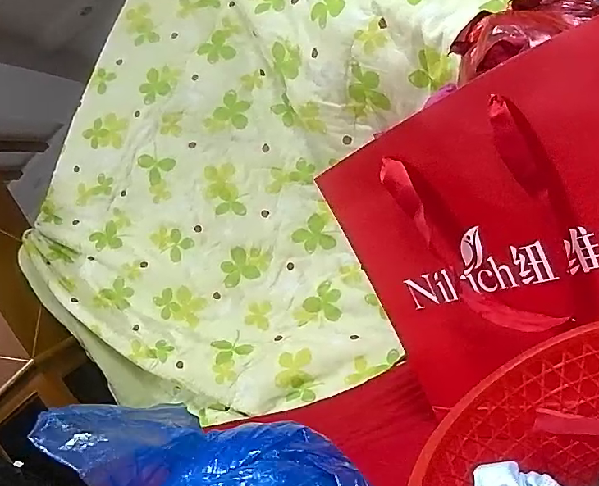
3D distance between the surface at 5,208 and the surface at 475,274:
152.1 cm
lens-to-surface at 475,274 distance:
44.3 cm
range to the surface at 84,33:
339.9 cm
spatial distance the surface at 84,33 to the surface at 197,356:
325.5 cm
